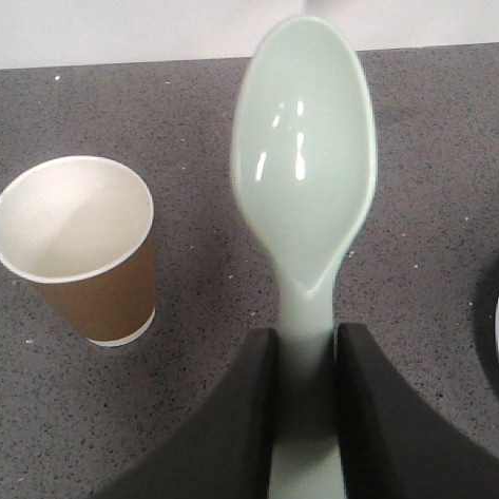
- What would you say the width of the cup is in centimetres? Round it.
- Around 12 cm
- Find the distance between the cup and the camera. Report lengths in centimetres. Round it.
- Around 35 cm
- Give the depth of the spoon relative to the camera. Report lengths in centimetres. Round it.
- Around 12 cm
